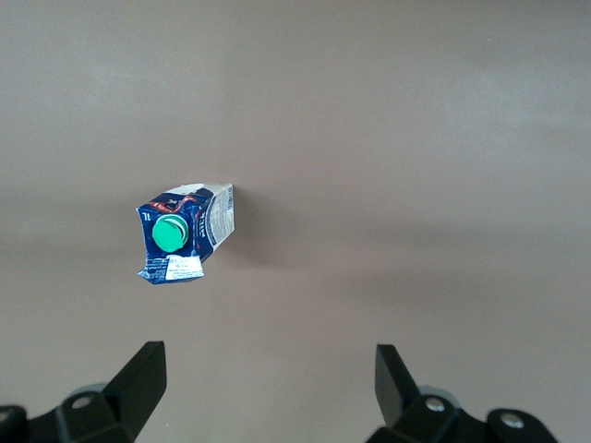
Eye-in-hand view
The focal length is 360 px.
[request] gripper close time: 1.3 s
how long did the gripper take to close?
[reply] It took 1.3 s to close.
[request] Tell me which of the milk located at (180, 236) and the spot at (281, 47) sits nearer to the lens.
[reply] the milk located at (180, 236)
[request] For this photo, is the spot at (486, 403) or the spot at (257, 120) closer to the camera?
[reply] the spot at (257, 120)
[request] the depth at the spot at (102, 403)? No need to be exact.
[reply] 4 in
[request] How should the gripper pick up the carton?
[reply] Grip it gently across two opposite sides below the cap so it doesn't get crushed.
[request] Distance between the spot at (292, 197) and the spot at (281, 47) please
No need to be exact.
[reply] 8 in
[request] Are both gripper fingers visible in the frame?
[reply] Yes, both fingers are in view.
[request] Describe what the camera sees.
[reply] A blue and white carton with a green cap sits on a plain, light greyish-beige surface, with two black gripper fingers at the bottom edge.
